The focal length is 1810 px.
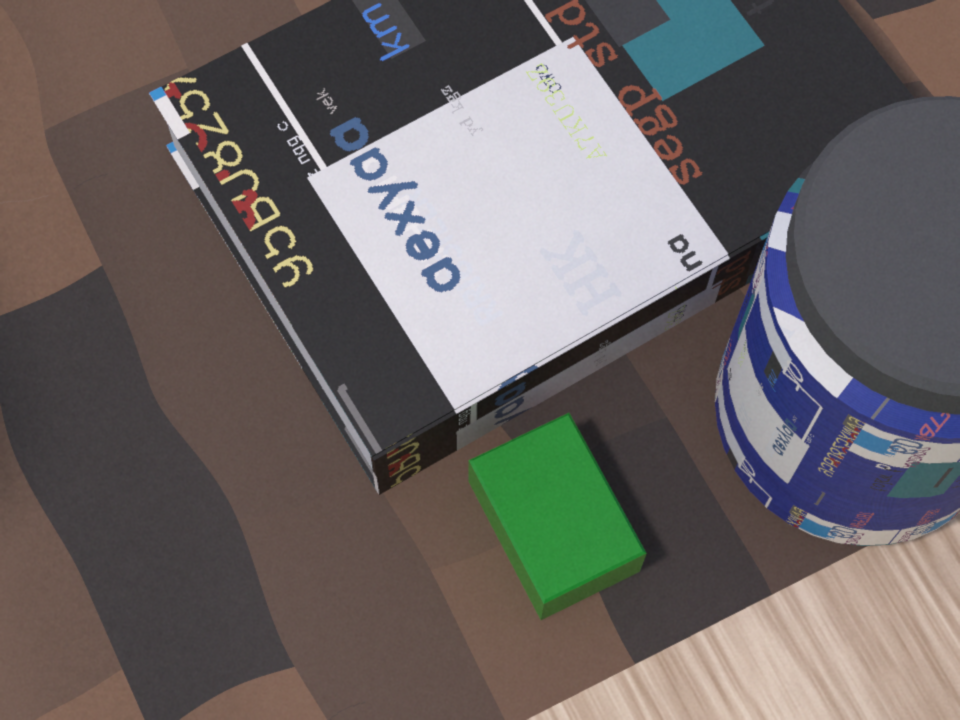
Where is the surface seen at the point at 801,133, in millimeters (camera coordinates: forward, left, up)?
(500, -89, 63)

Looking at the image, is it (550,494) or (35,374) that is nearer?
(550,494)

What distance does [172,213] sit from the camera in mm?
525

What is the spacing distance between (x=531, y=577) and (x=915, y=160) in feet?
0.48

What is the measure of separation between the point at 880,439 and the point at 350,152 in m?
0.17

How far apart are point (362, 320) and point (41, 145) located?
0.12m

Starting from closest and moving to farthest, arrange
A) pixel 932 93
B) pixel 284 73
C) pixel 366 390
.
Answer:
1. pixel 366 390
2. pixel 284 73
3. pixel 932 93

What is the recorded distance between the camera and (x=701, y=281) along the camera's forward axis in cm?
49.1

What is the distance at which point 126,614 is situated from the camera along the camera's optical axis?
482 mm

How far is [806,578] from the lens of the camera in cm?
48.7

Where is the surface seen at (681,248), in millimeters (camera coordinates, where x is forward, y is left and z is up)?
(487, -54, 30)

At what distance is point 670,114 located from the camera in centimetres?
50.2

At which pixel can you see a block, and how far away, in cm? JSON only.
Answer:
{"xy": [555, 516], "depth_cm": 47.2}

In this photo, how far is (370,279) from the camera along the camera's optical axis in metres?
0.48

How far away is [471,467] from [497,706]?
63 mm

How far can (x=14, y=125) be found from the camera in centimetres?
53.5

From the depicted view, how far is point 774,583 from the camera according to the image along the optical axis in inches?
19.18

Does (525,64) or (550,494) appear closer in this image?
(550,494)
